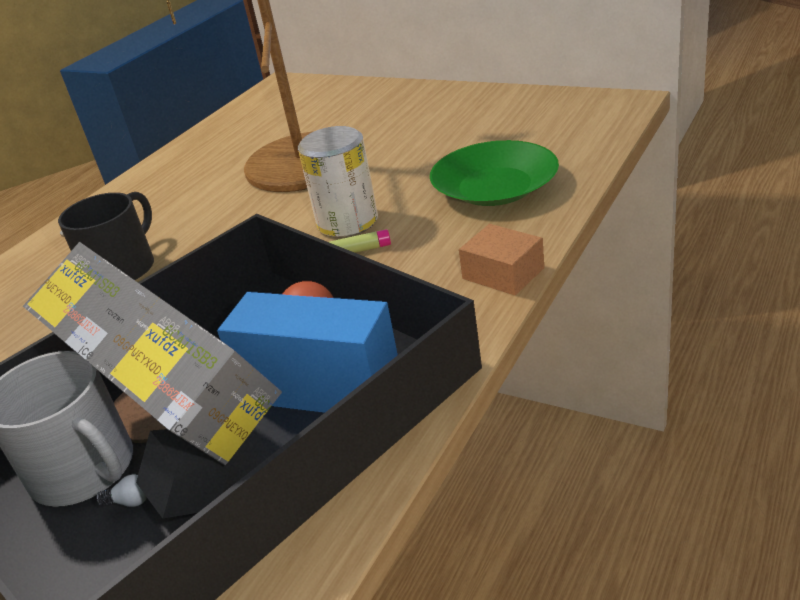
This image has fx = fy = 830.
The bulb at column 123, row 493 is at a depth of 26 inches.
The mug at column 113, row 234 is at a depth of 36 inches.
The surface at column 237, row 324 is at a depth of 28 inches.
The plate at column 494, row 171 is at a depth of 41 inches.
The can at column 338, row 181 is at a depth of 36 inches.
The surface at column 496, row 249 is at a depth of 33 inches.
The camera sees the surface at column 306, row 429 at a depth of 24 inches.
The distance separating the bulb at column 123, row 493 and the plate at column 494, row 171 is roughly 24 inches.
